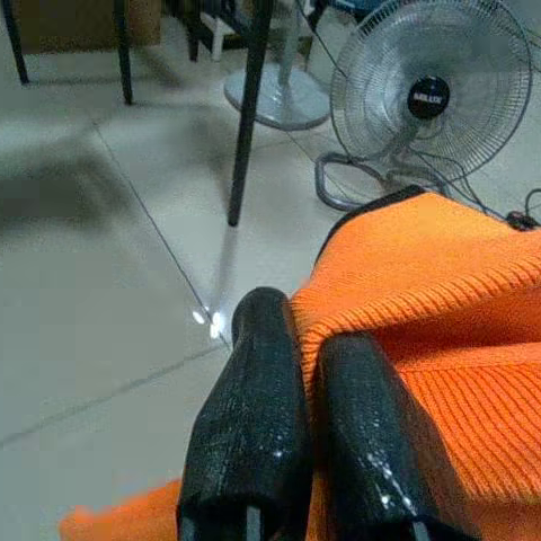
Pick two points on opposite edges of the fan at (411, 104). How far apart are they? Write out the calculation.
True size ≈ 45.2 cm
Edge pixels: (331, 104), (526, 104)
Size in pixels = 526 − 331 = 195 px
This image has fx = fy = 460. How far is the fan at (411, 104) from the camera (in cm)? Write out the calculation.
Distance = focal length × true size / size in pixels = 460 × 45.2 / 195 = 106.6 cm
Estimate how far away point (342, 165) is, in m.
1.324
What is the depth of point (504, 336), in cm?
10.1
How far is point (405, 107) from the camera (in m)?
1.067
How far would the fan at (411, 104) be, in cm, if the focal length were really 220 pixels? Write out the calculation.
Distance = focal length × true size / size in pixels = 220 × 45.2 / 195 = 51.0 cm
